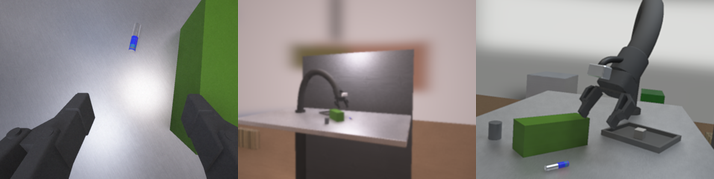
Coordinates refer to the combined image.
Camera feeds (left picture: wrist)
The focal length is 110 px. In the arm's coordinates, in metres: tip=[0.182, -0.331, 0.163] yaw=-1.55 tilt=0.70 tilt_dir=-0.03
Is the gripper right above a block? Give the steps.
Block: at (219, 63)
Going straight down, the gripper lands at: (135, 101)
Offset right in the image ≈ 0.076 m
Offset up in the image ≈ 0.037 m
Image right, in the arm's axes = (cos(yaw), sin(yaw)) = (cos(-1.55), sin(-1.55)) = (0.021, -1.000)
Image up, in the arm's axes = (-sin(yaw), cos(yaw)) = (1.000, 0.021)
Move = offset right × image right + offset up × image up = 0.076 × (0.021, -1.000) + 0.037 × (1.000, 0.021) = (0.039, -0.075) m
Target = tip + move = (0.182, -0.331) + (0.039, -0.075) = (0.221, -0.406) m
Length of the move = √(0.039² + (-0.075)²) = 0.085 m
Lined up (within 0.02 m)? 0.085 ≥ 0.02, so no
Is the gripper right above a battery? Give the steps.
Battery: at (135, 37)
Going straight down, the gripper lands at: (135, 101)
Offset right in the image ≈ -0.001 m
Offset up in the image ≈ 0.092 m
Image right, in the arm's axes = (cos(yaw), sin(yaw)) = (cos(-1.55), sin(-1.55)) = (0.021, -1.000)
Image up, in the arm's axes = (-sin(yaw), cos(yaw)) = (1.000, 0.021)
Move = offset right × image right + offset up × image up = -0.001 × (0.021, -1.000) + 0.092 × (1.000, 0.021) = (0.092, 0.003) m
Target = tip + move = (0.182, -0.331) + (0.092, 0.003) = (0.274, -0.328) m
Length of the move = √(0.092² + 0.003²) = 0.092 m
Lined up (within 0.02 m)? 0.092 ≥ 0.02, so no
